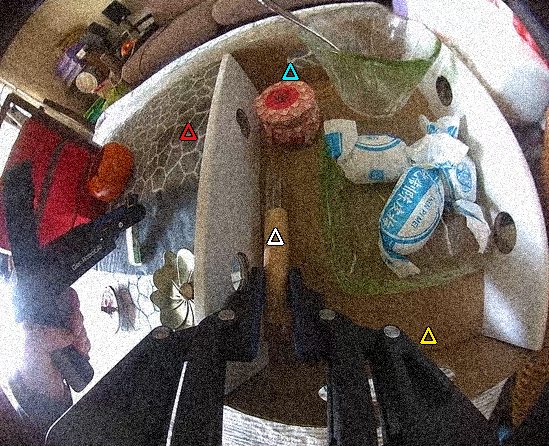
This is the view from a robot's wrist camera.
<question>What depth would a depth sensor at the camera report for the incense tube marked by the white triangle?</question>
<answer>12.7 cm</answer>
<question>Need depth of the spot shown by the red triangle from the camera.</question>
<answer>22.8 cm</answer>
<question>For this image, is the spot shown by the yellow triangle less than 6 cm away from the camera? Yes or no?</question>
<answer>No</answer>
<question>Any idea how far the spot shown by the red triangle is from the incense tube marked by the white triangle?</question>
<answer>18.8 cm</answer>
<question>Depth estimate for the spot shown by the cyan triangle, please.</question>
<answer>16.4 cm</answer>
